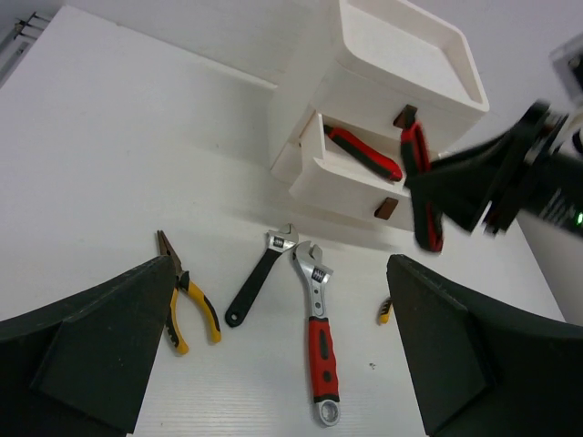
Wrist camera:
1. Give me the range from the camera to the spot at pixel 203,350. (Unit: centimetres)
41cm.
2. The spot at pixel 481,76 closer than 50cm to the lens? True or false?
False.
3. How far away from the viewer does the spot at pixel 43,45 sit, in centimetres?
56cm.
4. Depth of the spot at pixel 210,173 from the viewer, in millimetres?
561mm.
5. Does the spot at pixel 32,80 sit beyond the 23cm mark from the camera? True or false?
True.
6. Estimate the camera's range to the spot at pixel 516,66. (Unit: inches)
29in.
